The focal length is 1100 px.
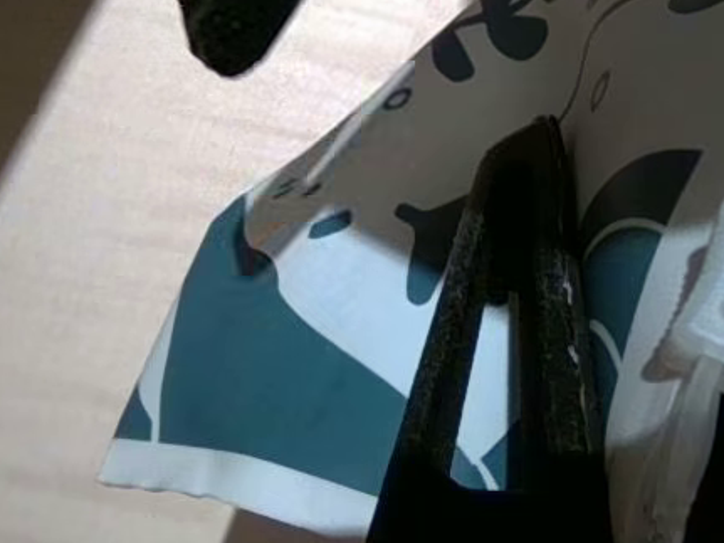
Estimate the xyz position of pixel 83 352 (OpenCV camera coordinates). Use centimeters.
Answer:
(-6.2, 1.8, 25.4)

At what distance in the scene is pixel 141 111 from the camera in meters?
0.271

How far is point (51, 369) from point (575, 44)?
0.543ft

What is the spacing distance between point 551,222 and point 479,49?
0.156 ft

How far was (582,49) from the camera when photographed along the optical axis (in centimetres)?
12.2

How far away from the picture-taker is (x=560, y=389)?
0.086 m

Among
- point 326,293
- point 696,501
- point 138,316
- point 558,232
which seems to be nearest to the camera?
point 696,501

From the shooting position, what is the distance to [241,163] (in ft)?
0.873

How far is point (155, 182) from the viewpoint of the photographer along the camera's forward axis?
0.265m

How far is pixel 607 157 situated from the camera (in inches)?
4.09

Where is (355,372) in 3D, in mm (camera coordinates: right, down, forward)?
(0, 11, 119)

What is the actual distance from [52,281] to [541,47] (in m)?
0.159

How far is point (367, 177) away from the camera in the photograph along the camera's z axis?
13.7cm

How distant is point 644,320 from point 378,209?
0.052 metres

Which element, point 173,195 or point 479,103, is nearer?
point 479,103

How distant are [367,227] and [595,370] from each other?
0.158 feet

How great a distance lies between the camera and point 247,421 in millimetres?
121

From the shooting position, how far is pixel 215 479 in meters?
0.120

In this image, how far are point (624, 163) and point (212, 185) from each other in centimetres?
17.5

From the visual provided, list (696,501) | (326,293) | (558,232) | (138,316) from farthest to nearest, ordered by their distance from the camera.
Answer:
(138,316), (326,293), (558,232), (696,501)

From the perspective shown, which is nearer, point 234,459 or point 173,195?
point 234,459

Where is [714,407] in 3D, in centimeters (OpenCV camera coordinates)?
(2.5, 1.0, 7.6)

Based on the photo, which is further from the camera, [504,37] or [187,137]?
[187,137]
